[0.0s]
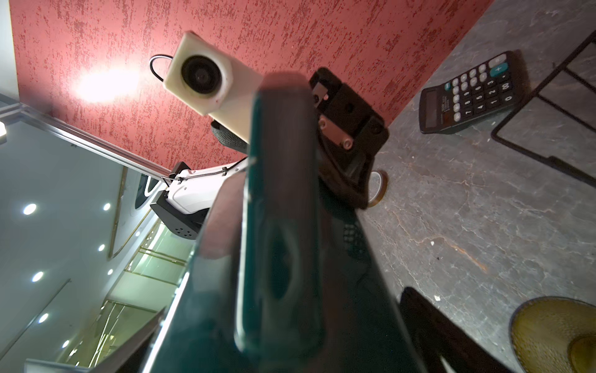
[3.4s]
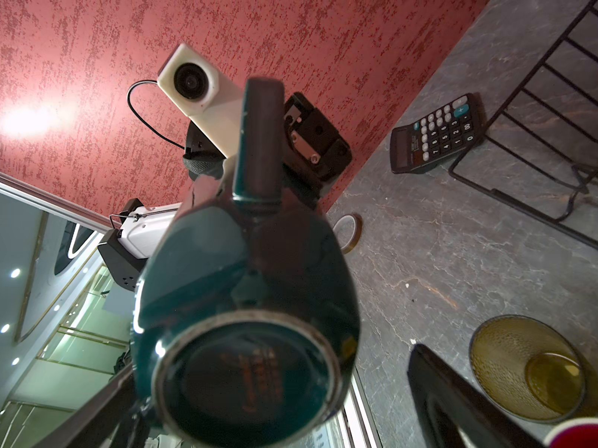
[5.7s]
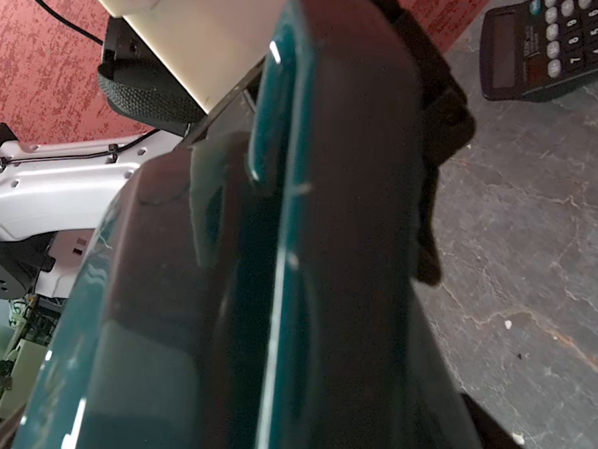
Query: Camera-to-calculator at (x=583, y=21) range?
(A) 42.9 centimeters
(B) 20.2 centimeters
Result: A
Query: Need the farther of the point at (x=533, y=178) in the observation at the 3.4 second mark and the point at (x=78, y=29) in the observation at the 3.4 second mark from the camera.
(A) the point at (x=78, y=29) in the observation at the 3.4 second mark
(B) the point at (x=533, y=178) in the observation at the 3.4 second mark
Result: A
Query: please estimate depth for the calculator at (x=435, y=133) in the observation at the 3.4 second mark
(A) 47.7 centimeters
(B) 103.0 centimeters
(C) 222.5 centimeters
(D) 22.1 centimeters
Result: A
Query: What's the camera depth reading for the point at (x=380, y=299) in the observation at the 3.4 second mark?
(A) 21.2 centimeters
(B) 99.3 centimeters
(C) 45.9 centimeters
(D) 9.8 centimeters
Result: C
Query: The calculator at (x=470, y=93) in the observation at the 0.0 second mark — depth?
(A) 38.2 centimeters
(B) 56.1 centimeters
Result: A
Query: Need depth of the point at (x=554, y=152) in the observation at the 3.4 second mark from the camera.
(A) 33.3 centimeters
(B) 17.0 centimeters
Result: A
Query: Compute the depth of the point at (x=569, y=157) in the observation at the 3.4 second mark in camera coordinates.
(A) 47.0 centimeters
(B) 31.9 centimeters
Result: B
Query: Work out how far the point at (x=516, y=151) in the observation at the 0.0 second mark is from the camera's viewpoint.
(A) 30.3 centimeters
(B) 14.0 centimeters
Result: A
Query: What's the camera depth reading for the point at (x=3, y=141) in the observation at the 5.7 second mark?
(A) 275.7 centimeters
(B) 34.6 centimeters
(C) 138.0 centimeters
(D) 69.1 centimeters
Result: B
